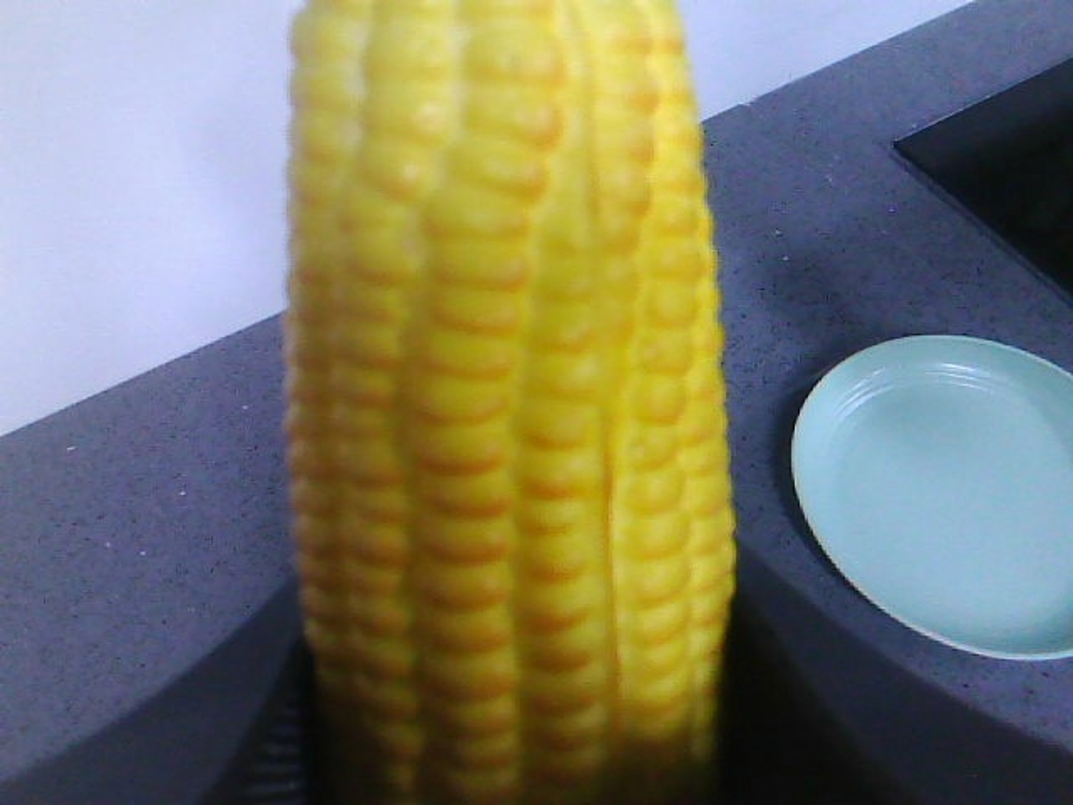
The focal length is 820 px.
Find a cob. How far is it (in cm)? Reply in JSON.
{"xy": [508, 420], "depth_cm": 7.6}
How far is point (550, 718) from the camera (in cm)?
8.2
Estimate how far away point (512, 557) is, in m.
0.078
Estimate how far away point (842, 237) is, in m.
0.593
